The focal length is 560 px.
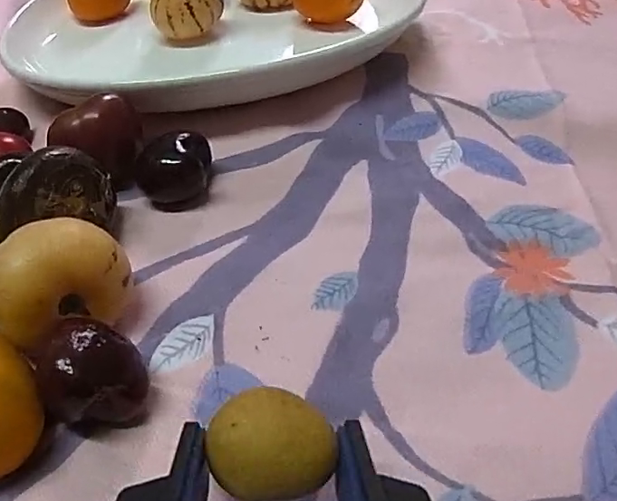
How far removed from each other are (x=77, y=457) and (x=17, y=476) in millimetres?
19

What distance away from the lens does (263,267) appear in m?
0.19

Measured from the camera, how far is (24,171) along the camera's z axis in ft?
0.55

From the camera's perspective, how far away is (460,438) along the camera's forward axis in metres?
0.14

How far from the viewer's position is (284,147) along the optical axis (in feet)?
0.77

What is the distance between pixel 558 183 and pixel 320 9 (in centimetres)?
16.8

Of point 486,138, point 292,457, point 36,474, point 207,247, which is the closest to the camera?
point 292,457

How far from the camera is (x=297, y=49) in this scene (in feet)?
0.95

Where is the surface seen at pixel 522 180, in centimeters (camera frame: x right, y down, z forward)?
(8.6, -2.9, 21.2)

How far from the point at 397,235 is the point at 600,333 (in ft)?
0.26

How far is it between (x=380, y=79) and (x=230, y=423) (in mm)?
211

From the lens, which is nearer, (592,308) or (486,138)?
(592,308)

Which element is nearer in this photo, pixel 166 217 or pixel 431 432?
pixel 431 432

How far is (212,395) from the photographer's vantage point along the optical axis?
155mm

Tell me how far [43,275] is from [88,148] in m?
0.08

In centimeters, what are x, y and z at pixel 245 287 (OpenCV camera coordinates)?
(-2.1, 1.2, 18.2)

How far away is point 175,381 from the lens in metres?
0.16

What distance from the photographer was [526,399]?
14.4 centimetres

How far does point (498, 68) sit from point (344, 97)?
89 millimetres

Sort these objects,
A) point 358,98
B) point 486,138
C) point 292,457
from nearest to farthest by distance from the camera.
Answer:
1. point 292,457
2. point 486,138
3. point 358,98

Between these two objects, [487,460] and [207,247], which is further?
[207,247]

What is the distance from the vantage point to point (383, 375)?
0.511ft

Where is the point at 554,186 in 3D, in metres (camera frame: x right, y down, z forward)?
(0.099, -0.027, 0.208)
